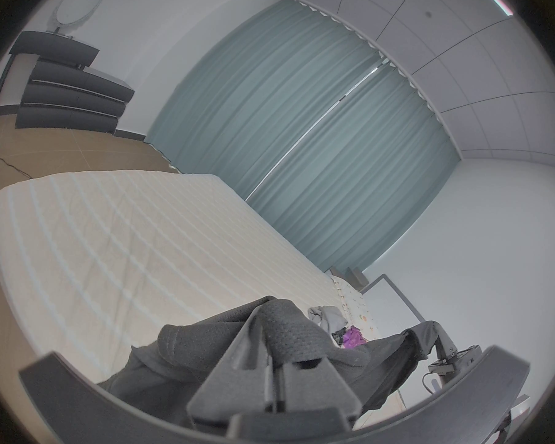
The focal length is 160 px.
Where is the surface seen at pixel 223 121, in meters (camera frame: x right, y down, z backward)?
(-0.588, -1.104, -1.509)

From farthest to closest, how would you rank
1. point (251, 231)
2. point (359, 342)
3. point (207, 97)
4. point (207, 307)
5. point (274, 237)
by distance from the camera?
point (207, 97) → point (274, 237) → point (251, 231) → point (359, 342) → point (207, 307)

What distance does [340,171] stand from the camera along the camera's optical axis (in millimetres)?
1570

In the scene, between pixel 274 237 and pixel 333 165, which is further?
pixel 333 165

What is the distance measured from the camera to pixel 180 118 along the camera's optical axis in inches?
59.62

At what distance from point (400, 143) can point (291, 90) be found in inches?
52.53

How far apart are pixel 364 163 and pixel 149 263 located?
74.26 inches

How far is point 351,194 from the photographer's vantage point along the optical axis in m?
1.62

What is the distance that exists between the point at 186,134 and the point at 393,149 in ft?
7.81

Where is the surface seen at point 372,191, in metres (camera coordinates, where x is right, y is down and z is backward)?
(1.055, -0.347, -1.597)

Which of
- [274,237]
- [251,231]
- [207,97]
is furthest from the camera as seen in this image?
[207,97]

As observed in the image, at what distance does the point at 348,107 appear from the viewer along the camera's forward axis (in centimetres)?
138.2

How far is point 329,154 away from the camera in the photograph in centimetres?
153.3

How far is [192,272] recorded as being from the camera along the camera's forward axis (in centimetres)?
43.1

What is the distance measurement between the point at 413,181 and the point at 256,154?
1864 mm

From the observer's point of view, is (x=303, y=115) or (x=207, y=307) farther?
(x=303, y=115)

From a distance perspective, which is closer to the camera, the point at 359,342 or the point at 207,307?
the point at 207,307

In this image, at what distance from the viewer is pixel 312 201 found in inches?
65.95

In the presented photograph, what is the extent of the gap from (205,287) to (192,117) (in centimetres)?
193.7

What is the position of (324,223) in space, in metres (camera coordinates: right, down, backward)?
(0.517, 0.013, -1.731)

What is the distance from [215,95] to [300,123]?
102.0cm

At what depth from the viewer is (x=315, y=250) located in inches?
71.90

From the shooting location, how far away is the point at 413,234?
1.54 m
